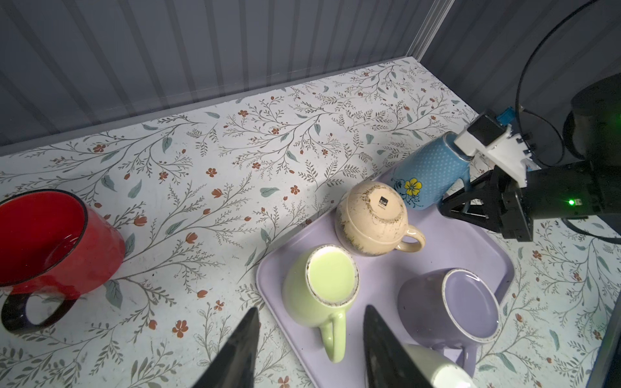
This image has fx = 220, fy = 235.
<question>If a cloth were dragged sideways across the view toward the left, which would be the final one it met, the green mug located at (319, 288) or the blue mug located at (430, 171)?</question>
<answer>The green mug.</answer>
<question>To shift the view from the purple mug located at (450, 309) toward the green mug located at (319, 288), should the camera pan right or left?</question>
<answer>Left.</answer>
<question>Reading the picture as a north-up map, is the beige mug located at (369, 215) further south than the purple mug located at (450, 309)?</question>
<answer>No.</answer>
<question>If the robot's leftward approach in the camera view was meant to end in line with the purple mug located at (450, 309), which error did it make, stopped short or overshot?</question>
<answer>Overshot.</answer>
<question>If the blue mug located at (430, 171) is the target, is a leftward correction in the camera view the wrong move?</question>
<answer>Yes.</answer>
